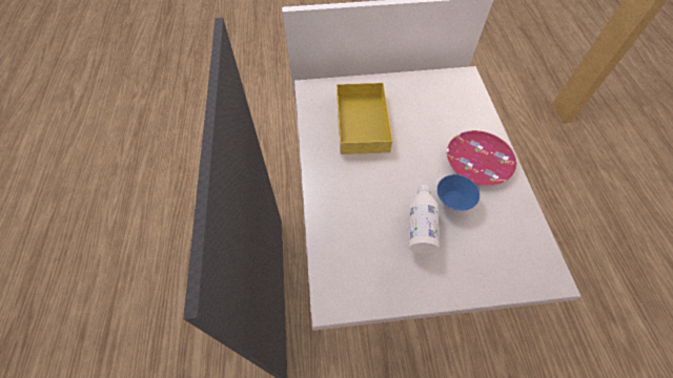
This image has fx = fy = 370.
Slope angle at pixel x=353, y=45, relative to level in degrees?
90
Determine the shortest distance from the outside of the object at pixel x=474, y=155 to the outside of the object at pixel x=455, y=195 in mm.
22
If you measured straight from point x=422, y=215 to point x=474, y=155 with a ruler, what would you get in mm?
270
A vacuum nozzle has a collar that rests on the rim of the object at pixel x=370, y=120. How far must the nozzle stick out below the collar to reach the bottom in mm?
45
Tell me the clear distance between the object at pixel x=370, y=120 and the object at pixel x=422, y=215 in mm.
135
